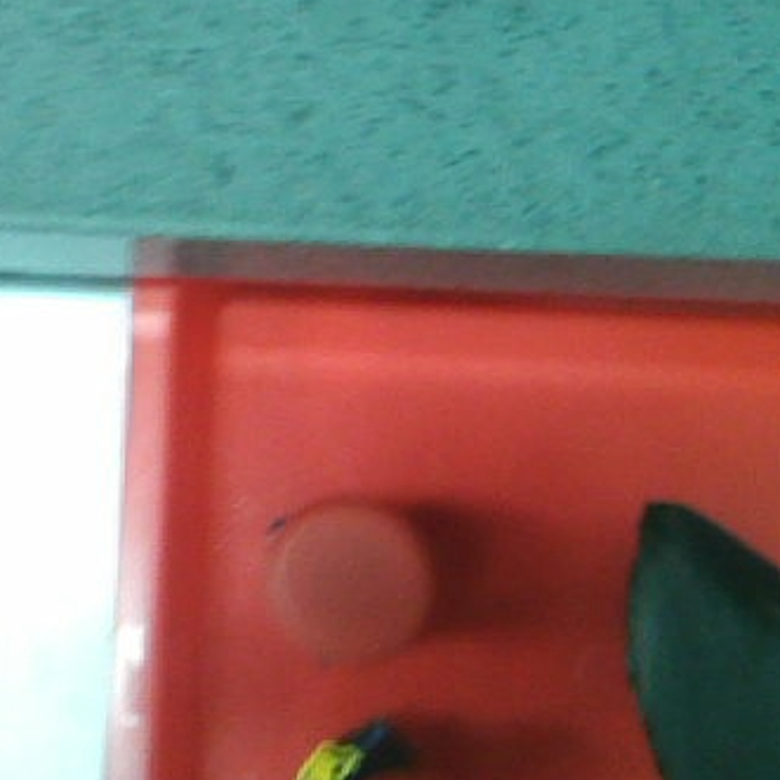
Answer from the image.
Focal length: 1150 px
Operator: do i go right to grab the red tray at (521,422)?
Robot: Yep
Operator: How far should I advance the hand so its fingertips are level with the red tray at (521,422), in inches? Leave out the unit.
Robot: 8.1
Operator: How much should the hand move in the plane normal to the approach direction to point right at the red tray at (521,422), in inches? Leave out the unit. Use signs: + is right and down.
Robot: [3.2, 3.4]
